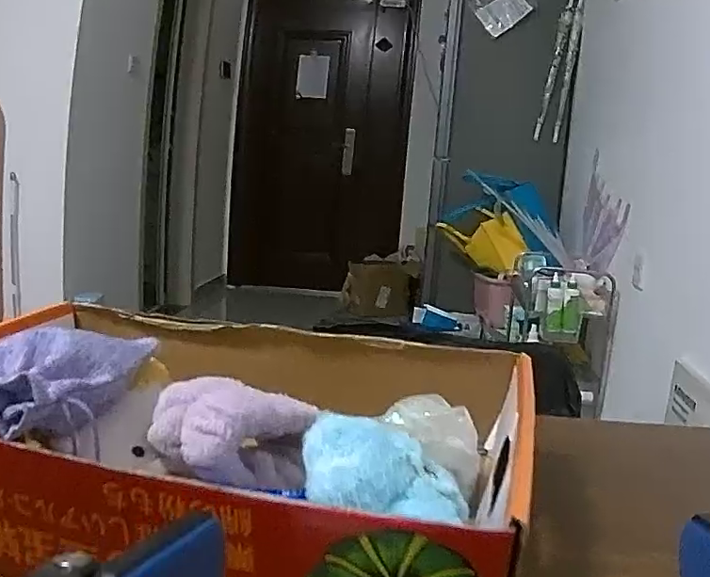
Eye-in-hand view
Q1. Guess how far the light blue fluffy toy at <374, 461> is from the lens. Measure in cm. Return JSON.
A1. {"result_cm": 28.1}

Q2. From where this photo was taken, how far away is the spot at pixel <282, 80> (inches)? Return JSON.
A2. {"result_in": 184.2}

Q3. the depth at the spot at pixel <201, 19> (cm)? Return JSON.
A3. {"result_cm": 392.1}

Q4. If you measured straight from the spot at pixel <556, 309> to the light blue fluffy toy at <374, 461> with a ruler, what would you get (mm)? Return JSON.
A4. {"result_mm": 1612}

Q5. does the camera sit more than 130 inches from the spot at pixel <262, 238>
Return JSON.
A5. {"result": true}

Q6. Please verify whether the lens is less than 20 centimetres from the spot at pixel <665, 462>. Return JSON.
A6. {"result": false}

